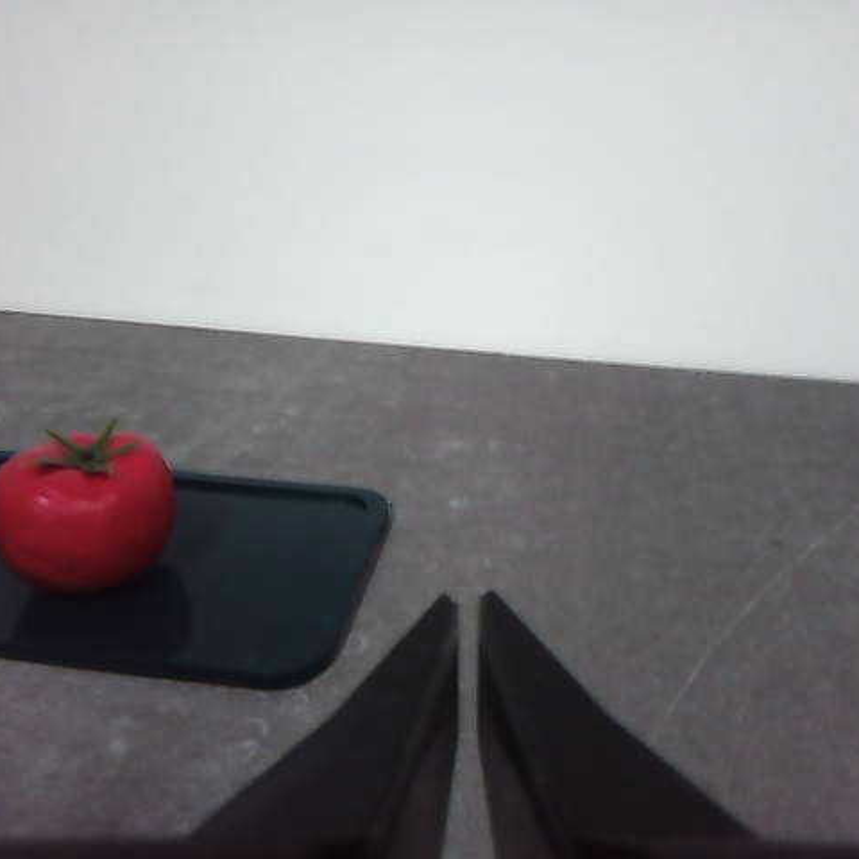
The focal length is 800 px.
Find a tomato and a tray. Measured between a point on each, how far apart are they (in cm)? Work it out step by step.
Tomato: at (81, 505), depth ≈ 36.1 cm
Tray: at (247, 600), depth ≈ 39.1 cm
Gap across the image ≈ 8.2 cm
Depth gap = 39.1 − 36.1 = 3.0 cm
Total distance = √(gap across the image² + depth gap²) = √(8.2² + 3.0²) = 8.7 cm
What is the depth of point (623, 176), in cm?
67.4
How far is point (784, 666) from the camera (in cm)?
37.5
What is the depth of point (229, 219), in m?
0.72
